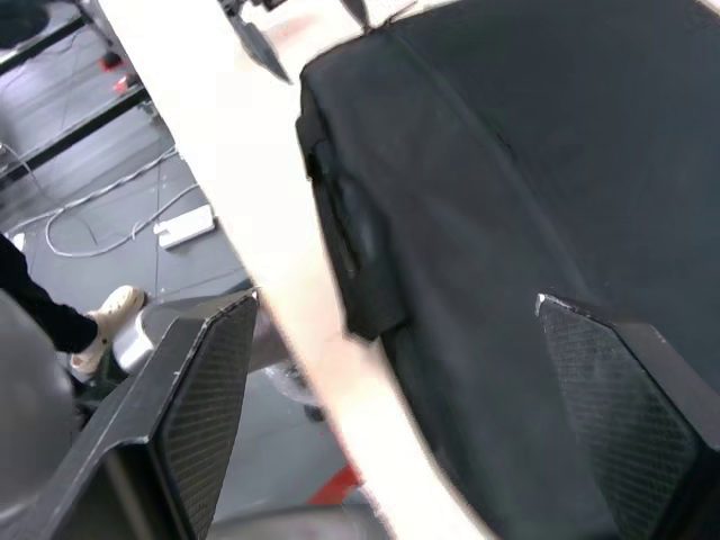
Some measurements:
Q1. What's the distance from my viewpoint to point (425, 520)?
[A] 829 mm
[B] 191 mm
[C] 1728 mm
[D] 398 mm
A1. B

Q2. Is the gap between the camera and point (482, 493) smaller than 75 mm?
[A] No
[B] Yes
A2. A

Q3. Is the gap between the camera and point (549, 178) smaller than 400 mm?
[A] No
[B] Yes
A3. B

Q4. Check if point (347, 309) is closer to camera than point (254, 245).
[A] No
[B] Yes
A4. B

